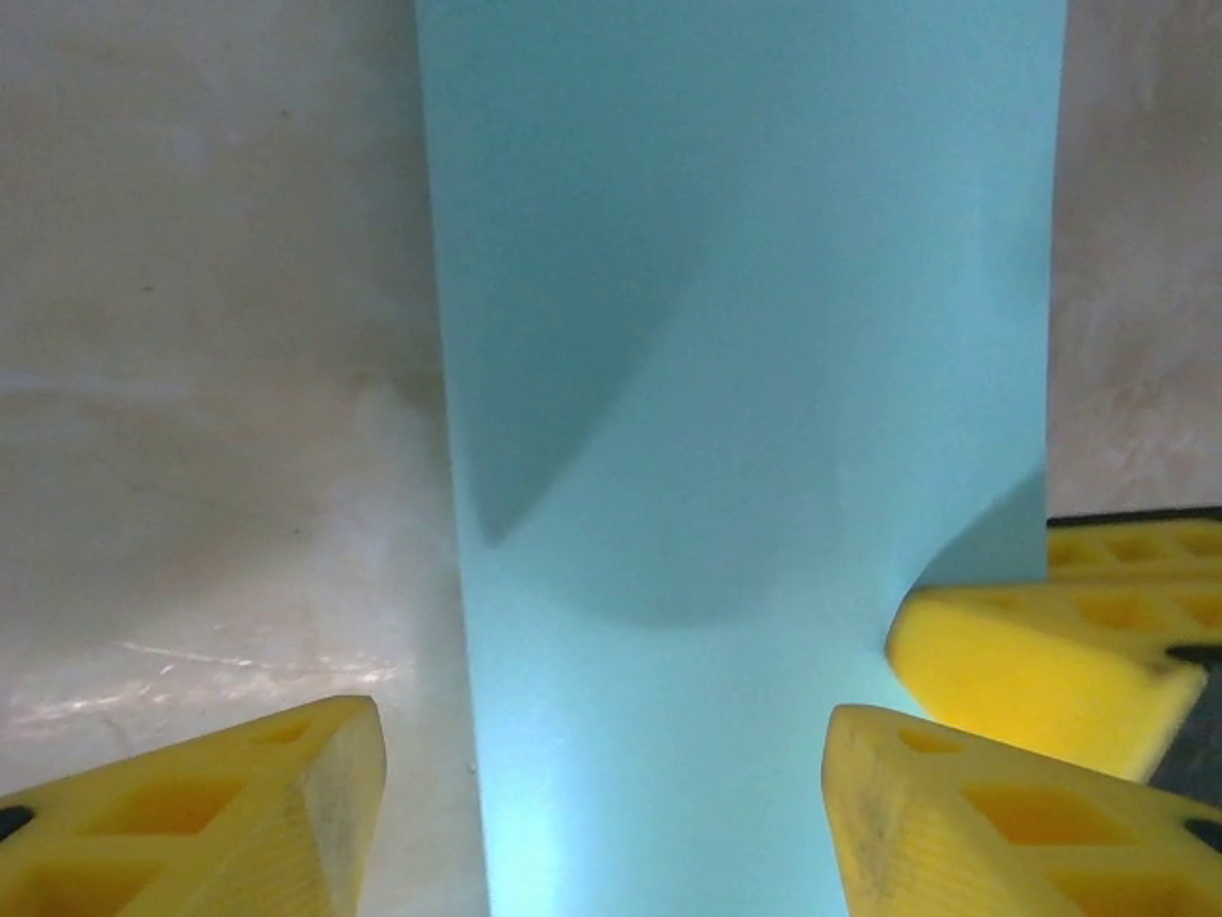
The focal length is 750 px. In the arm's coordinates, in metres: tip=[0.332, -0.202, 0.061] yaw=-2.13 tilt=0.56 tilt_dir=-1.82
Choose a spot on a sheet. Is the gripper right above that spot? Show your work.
Sheet: pixel (745, 381)
Where the gripper would land: (475, 600)
Offset right in the image: about 0.045 m
Offset up in the image: about 0.037 m
Image right, in the arm's axes = (cos(yaw), sin(yaw)) = (cos(-2.13), sin(-2.13)) = (-0.531, -0.848)
Image up, in the arm's axes = (-sin(yaw), cos(yaw)) = (0.848, -0.531)
Move = offset right * image right + offset up * image up = 0.045 * (-0.531, -0.848) + 0.037 * (0.848, -0.531) = (0.007, -0.058) m
Goal = tip + move = (0.332, -0.202) + (0.007, -0.058) = (0.339, -0.260) m
Distance to move = sqrt(0.007^2 + (-0.058)^2) = 0.058 m
Lined up (within 0.02 m)? 0.058 >= 0.02, so no
